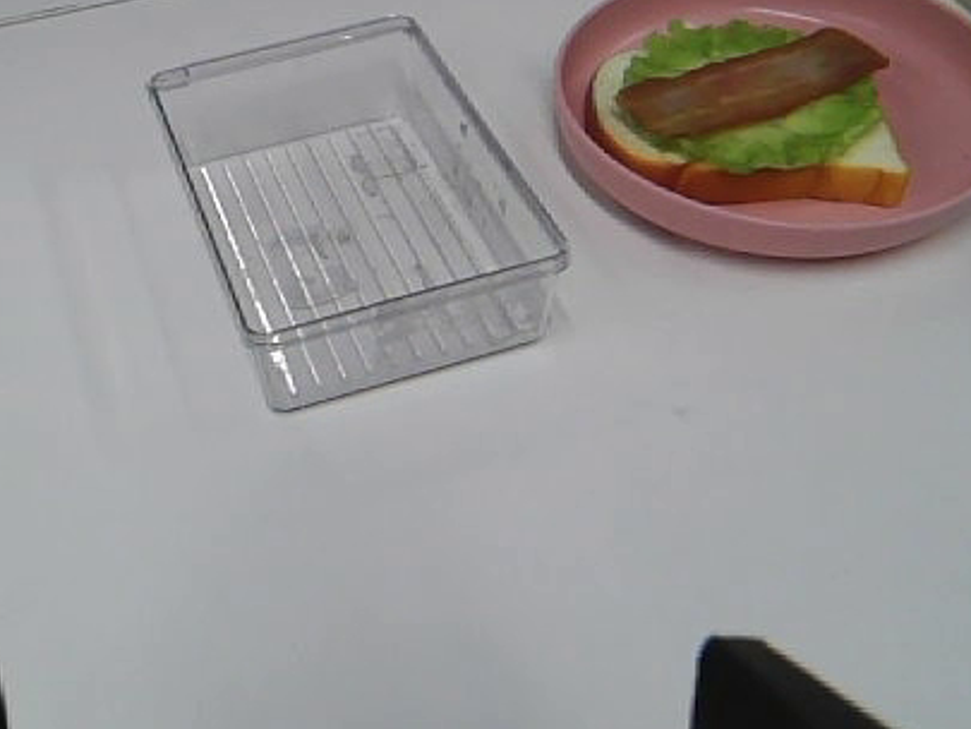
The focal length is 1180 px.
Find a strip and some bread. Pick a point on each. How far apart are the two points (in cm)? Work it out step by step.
Strip: at (754, 87), depth: about 54.8 cm
Bread: at (869, 176), depth: about 52.4 cm
Gap in the image plane: about 6.2 cm
Depth gap = 54.8 - 52.4 = 2.4 cm
Distance = sqrt(gap in the image plane^2 + depth gap^2) = sqrt(6.2^2 + 2.4^2) = 6.6 cm
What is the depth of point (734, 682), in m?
0.108
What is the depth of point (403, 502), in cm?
44.6
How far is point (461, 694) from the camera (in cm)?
39.2
